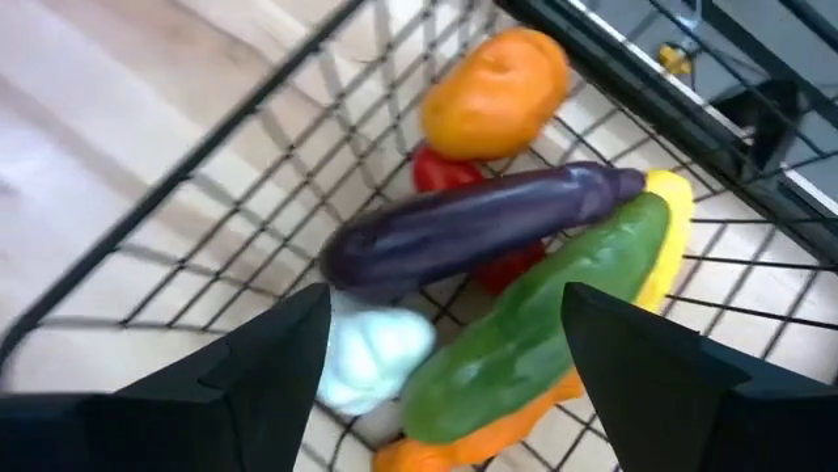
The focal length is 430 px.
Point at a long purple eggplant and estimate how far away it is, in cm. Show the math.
Position in the image: (485, 226)
Edges: (468, 186), (496, 256)
Size in the image = sqrt((496 - 468)**2 + (256 - 186)**2) = 75 px
Actual size ~ 3.5 cm
Distance = focal length * actual size / size in the image = 430 * 3.5 / 75 = 20.1 cm
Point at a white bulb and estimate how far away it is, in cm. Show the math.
Position in the image: (373, 353)
Edges: (355, 416), (385, 306)
Size in the image = sqrt((385 - 355)**2 + (416 - 306)**2) = 114 px
Actual size ~ 5.5 cm
Distance = focal length * actual size / size in the image = 430 * 5.5 / 114 = 20.7 cm
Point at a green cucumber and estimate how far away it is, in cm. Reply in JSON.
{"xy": [550, 327], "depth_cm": 18.7}
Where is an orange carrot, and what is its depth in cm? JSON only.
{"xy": [432, 451], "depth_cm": 20.9}
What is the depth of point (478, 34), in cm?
27.9
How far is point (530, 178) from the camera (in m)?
0.199
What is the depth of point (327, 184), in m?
0.254
